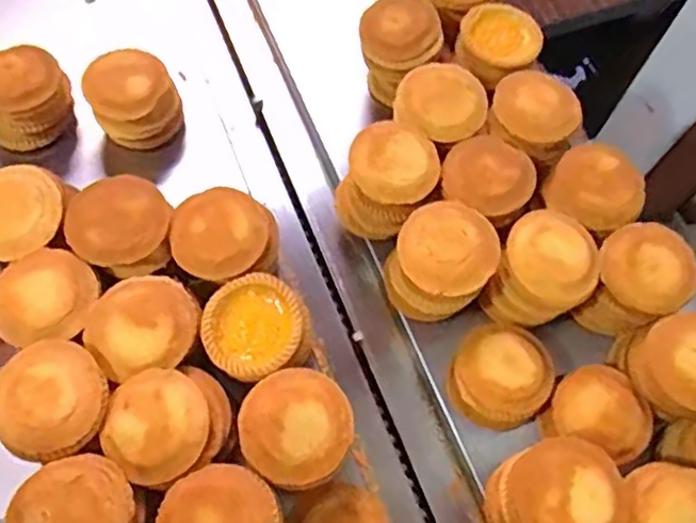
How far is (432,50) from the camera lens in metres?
0.57

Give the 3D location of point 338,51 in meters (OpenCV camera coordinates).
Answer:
(-0.012, -0.271, 0.857)

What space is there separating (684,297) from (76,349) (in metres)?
0.43

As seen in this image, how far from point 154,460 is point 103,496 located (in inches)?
1.38

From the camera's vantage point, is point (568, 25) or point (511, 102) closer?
point (511, 102)

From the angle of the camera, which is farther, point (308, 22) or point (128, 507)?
point (308, 22)

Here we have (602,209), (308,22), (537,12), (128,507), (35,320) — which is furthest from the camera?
(537,12)

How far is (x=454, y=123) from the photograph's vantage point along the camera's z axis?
53.8 cm

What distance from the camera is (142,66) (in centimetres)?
56.6

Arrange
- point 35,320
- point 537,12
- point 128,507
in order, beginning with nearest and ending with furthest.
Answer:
point 128,507 → point 35,320 → point 537,12

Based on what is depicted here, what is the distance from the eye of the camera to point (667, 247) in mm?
487

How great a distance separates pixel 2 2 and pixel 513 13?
501 mm

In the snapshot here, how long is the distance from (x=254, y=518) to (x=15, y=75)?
412 millimetres

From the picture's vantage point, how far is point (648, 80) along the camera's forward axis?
130.4 centimetres

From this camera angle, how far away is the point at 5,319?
0.46 meters

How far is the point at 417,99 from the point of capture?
1.795 ft

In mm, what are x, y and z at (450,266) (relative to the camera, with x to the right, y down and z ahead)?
(73, 3, 474)

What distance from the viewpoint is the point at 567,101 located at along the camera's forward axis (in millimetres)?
543

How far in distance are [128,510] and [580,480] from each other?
0.28 metres

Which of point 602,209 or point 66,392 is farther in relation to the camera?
point 602,209

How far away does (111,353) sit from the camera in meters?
0.44

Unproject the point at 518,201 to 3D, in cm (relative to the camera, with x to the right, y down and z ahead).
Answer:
(13.0, -4.6, 50.7)

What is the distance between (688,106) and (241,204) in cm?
107.1
